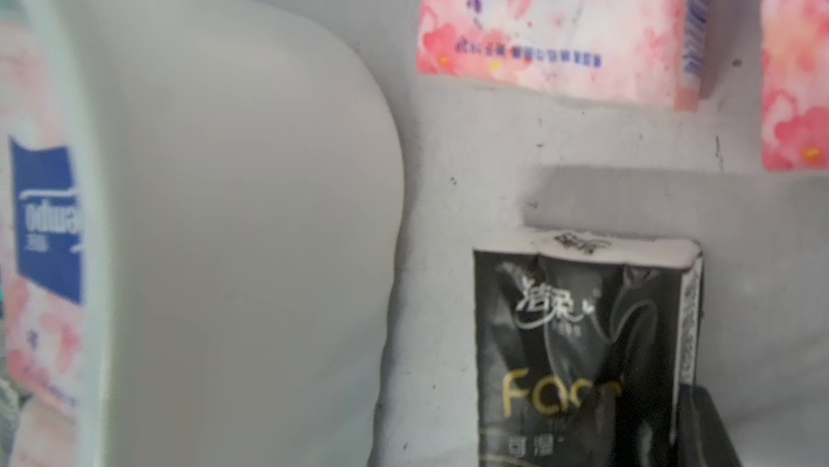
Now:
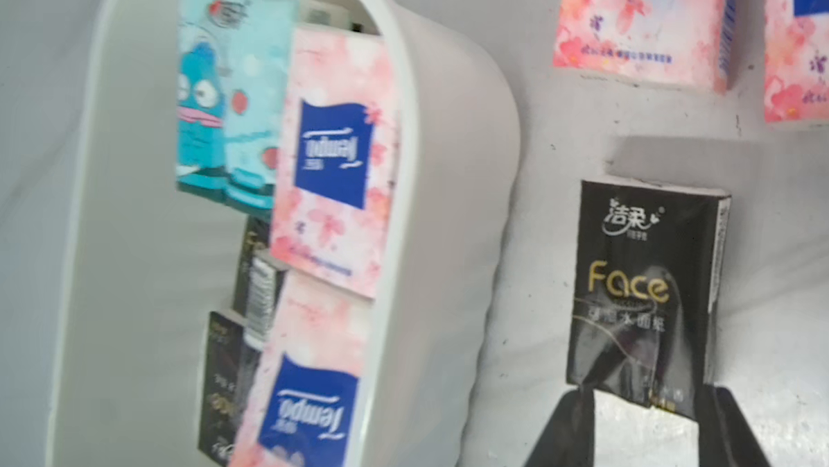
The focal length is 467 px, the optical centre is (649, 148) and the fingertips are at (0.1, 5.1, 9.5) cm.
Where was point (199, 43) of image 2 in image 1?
out of view
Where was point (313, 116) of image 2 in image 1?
[27, 165]
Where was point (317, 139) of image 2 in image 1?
[37, 202]
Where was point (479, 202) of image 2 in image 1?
[340, 269]
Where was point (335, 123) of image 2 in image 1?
[55, 178]
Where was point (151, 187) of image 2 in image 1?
out of view
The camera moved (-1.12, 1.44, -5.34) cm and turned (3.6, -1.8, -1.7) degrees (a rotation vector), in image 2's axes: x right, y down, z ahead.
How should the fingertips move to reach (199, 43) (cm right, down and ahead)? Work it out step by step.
Same point in image 1: out of view, so can't triangulate
Estimated depth ~ 16.3 cm
Right of the camera ~ -15.8 cm
Down from the camera ~ -3.4 cm
Offset = (right, down, depth) - fingertips = (-15.8, -3.4, 16.3) - (0.1, 5.1, 9.5) = (-15.9, -8.5, 6.8) cm
Between the fingers? no
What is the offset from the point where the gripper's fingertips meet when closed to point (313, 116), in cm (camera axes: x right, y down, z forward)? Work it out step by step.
Same point in image 1: (27, 165)
Lens distortion: small
With the camera's turn undone = (27, 165) rotated by (-3.6, 1.8, 1.7) degrees = (64, 176)
Disparity in x = 64 - 313 = -249 px
Pixels from centre = 64 - 649 = -585 px
Depth = (focal length * move right - pixels from centre * move ahead) / disparity = (467 * (-1.12) - (-585) * (-5.34)) / (-249) = (-523.04 - 3123.9) / (-249) = -3646.94 / (-249) = 14.6 cm
Right of the camera = (x - centre x) * depth / focal length = (313 - 649) * 14.6 / 467 = -10.5 cm
Down from the camera = (y - centre y) * depth / focal length = (116 - 148) * 14.6 / 467 = -1.0 cm
Offset = (right, down, depth) - fingertips = (-10.5, -1.0, 14.6) - (0.1, 5.1, 9.5) = (-10.6, -6.1, 5.1) cm
Between the fingers? no
